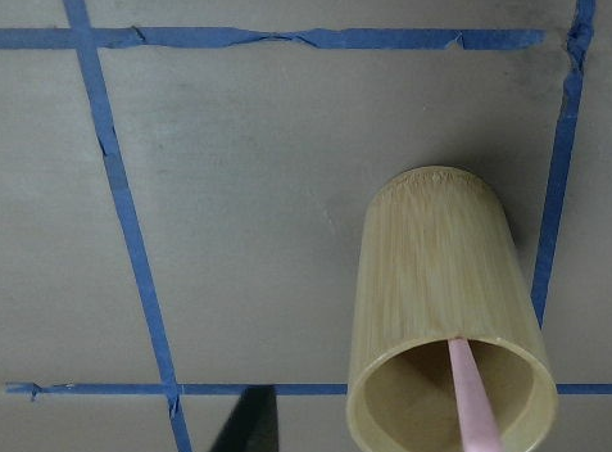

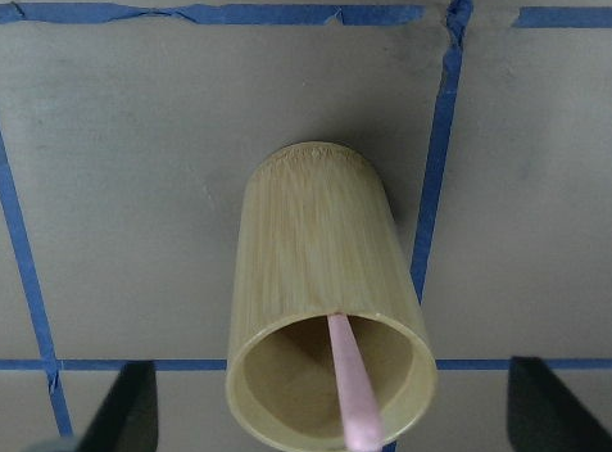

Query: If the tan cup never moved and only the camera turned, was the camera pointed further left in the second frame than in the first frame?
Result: no
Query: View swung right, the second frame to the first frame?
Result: no
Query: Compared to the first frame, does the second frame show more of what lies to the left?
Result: no
